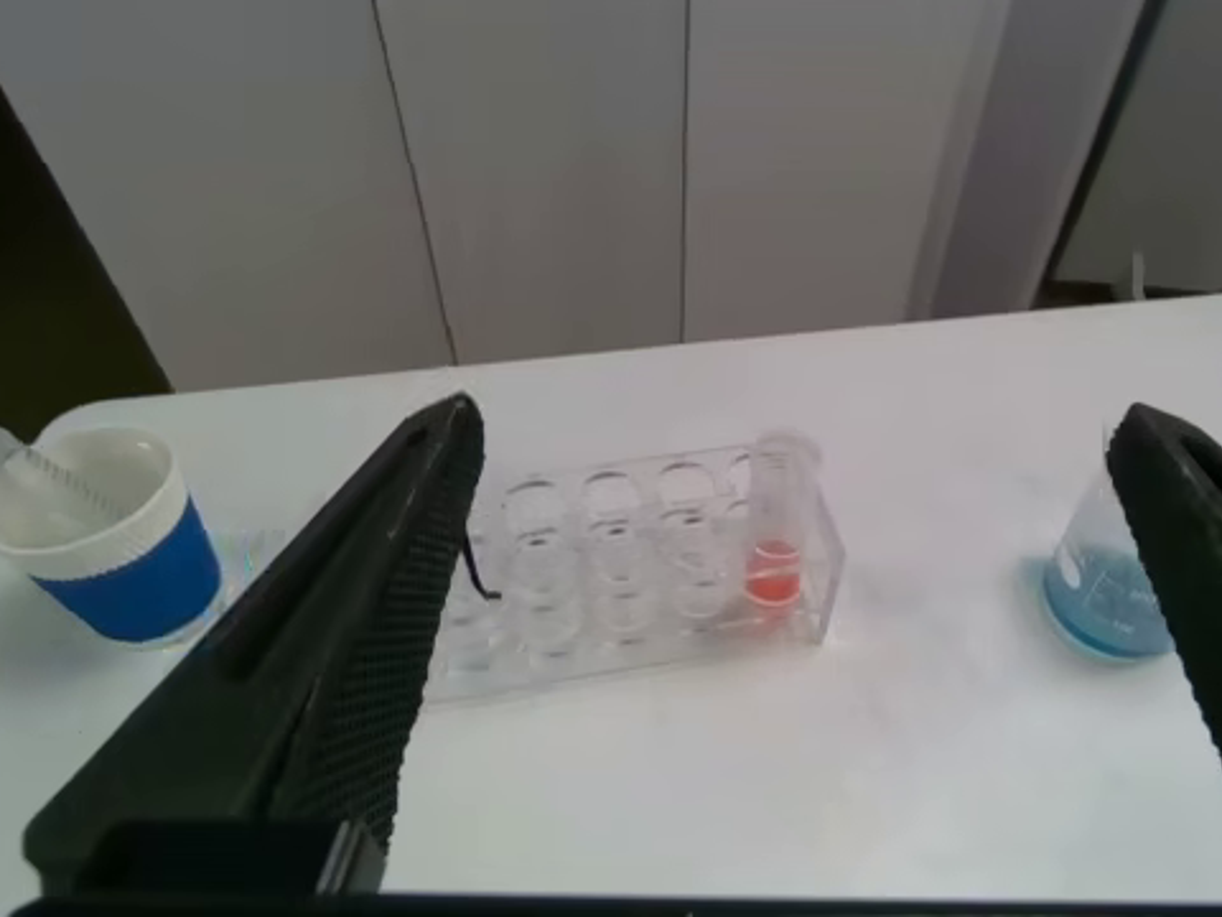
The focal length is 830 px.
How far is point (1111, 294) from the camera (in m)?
1.836
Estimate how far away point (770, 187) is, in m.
1.168
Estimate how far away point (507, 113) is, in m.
1.125
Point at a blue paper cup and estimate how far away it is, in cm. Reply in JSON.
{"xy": [131, 574], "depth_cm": 35.4}
